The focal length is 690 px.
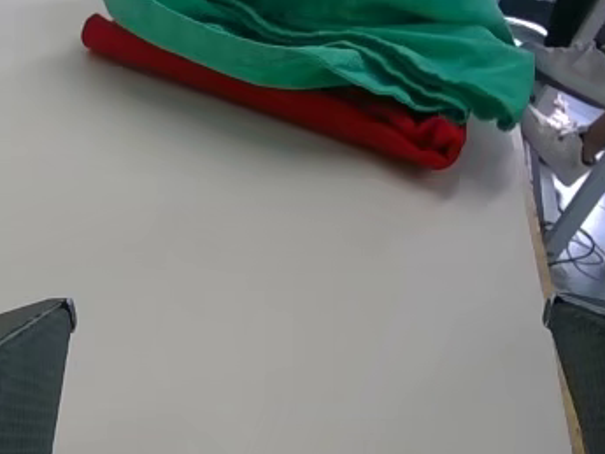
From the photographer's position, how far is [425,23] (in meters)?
0.41

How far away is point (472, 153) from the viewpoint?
41.0 cm

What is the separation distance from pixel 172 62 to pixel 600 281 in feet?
4.56

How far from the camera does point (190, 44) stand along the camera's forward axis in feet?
1.18

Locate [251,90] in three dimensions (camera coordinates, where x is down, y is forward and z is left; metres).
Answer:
(-0.074, 0.376, 0.029)

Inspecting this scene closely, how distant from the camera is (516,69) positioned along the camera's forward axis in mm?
396

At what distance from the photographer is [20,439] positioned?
74mm

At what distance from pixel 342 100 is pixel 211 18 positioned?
84 mm

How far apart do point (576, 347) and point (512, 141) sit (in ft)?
1.17

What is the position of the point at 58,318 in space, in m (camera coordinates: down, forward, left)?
(0.013, 0.092, 0.034)

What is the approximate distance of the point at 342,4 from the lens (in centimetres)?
39.2

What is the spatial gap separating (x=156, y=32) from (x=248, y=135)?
0.241ft

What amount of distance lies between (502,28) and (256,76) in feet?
0.56

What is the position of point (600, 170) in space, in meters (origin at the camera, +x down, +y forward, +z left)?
(-0.097, 1.270, -0.520)

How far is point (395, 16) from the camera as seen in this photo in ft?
1.32

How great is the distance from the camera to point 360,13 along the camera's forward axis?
1.302ft

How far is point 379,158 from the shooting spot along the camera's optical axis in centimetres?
37.7

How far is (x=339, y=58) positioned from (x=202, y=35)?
7.1 cm
